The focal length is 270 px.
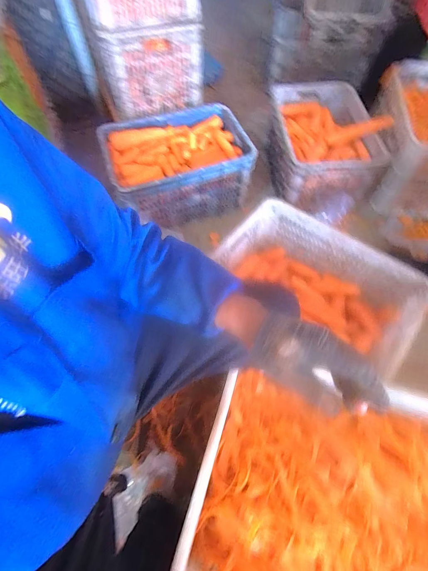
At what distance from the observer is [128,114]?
1078 millimetres

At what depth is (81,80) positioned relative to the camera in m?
1.343

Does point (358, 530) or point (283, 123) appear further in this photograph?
point (283, 123)

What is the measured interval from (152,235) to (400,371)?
2.961 feet

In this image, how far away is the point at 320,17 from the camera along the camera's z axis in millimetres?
1262

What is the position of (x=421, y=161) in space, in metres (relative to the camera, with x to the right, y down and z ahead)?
(0.733, -0.438, 0.965)

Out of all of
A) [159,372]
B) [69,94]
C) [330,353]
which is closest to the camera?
[330,353]

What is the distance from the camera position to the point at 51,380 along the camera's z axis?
0.219 m

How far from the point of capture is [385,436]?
1.924ft

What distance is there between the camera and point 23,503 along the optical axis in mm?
219

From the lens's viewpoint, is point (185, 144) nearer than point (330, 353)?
No

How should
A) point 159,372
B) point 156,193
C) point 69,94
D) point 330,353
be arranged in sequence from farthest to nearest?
1. point 69,94
2. point 156,193
3. point 159,372
4. point 330,353

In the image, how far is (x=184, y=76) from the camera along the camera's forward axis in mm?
1027

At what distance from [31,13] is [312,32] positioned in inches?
50.74

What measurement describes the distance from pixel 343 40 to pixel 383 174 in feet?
2.633

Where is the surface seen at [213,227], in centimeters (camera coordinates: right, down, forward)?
(-0.1, -25.4, 120.4)

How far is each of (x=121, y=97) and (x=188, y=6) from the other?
36.3 cm

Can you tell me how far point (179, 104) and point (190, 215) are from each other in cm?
44.8

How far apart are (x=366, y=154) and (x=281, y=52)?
897 millimetres

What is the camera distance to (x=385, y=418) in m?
0.601

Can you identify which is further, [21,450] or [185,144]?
[185,144]

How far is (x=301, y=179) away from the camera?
103.0cm

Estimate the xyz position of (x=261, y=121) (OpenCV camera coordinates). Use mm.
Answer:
(249, -861, 1432)
